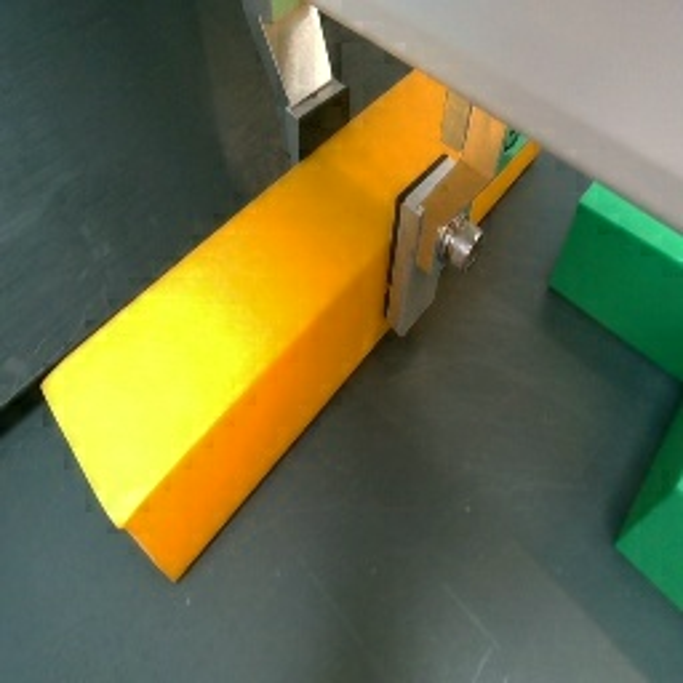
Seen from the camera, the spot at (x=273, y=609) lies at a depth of 0.111 meters.
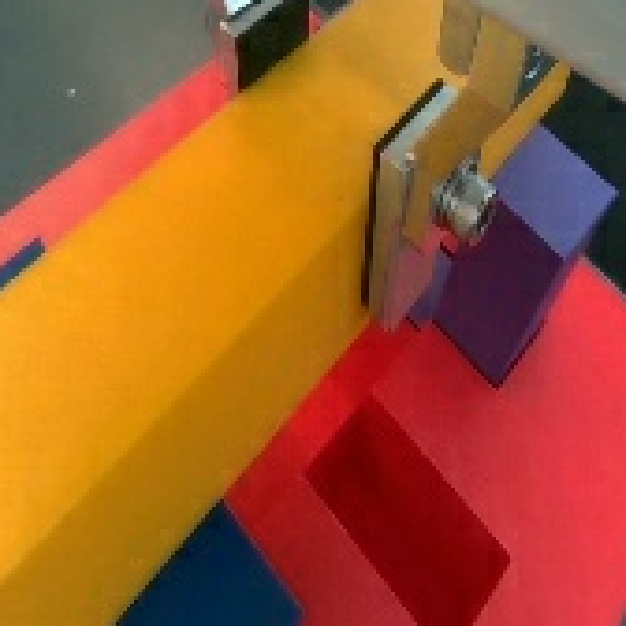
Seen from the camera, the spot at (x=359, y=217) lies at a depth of 0.117 meters.
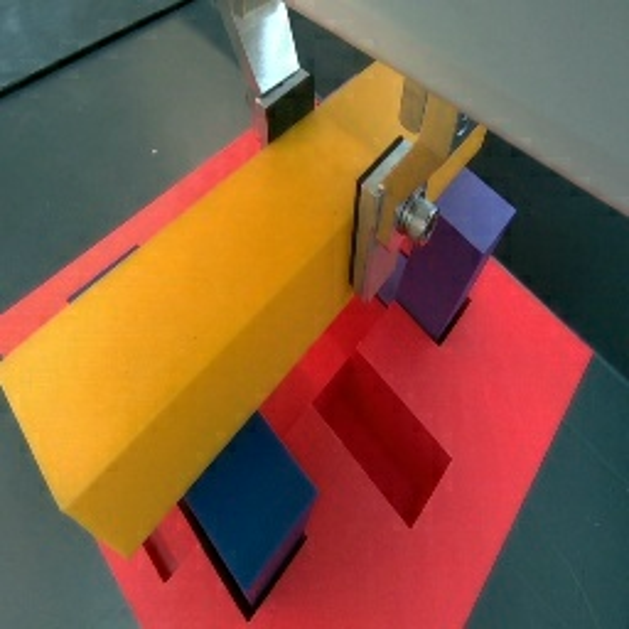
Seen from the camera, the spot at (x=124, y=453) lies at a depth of 0.084 meters.
